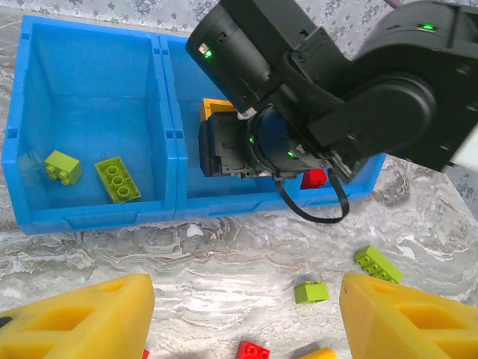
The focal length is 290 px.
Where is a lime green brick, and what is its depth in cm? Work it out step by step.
Position in the image: (120, 186)
Edge pixels: (105, 187), (129, 175)
Size in the image = sqrt((129 - 105)**2 + (187 - 175)**2) = 27 px
True size ~ 3.2 cm
Depth = focal length * true size / size in the image = 290 * 3.2 / 27 = 34.4 cm
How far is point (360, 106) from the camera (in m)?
0.14
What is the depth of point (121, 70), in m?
0.41
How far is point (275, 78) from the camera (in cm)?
18.0
